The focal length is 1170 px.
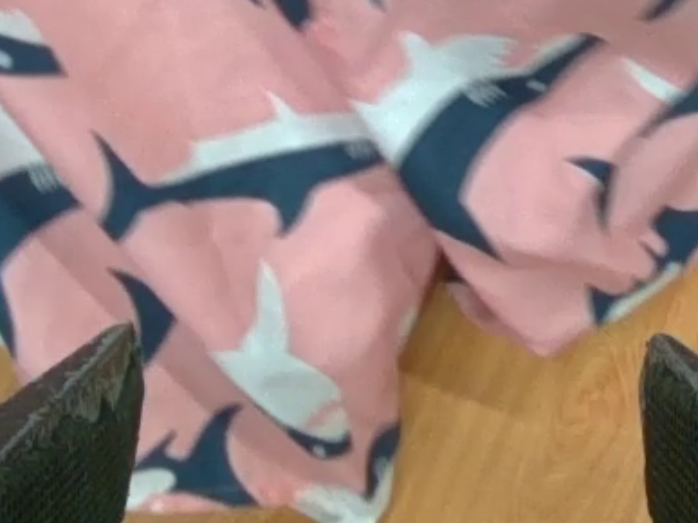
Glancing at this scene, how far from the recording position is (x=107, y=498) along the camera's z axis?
0.438 feet

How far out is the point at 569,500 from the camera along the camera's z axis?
536mm

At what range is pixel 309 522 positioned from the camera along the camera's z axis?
1.852 ft

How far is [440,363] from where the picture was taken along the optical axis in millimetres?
577
